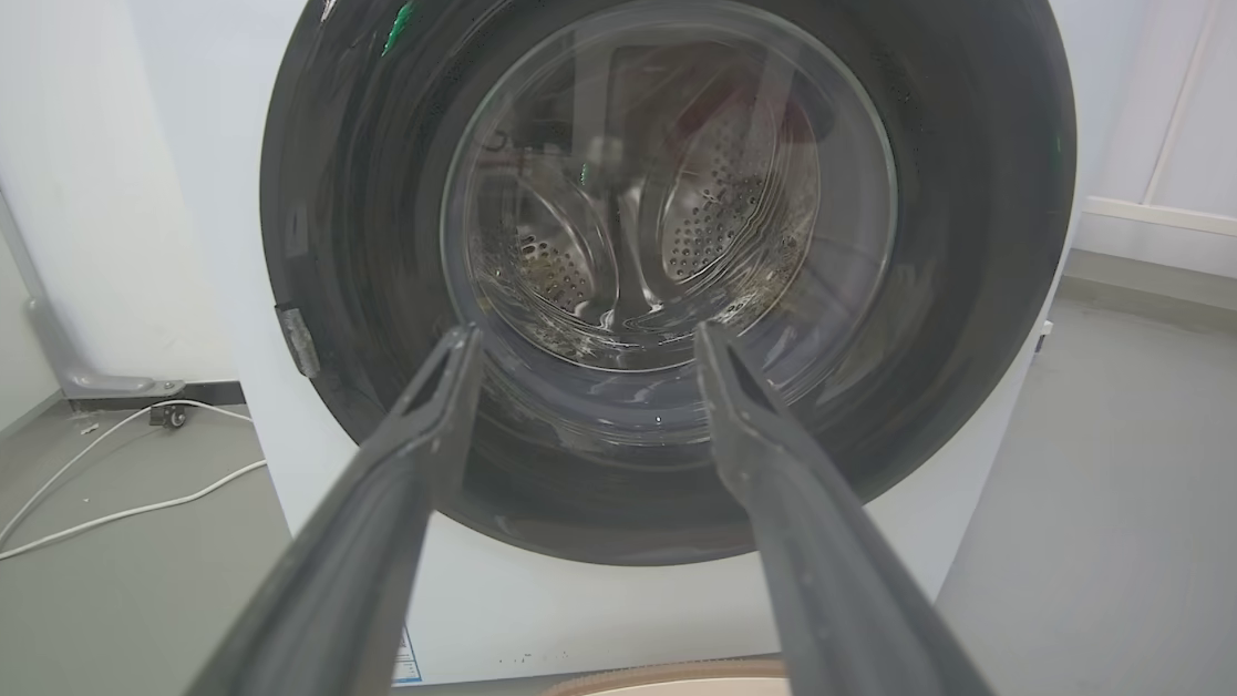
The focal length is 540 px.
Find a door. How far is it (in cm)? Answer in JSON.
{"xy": [360, 255], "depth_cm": 33.0}
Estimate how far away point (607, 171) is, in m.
0.38
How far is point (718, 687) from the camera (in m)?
0.44
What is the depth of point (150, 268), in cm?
91.0
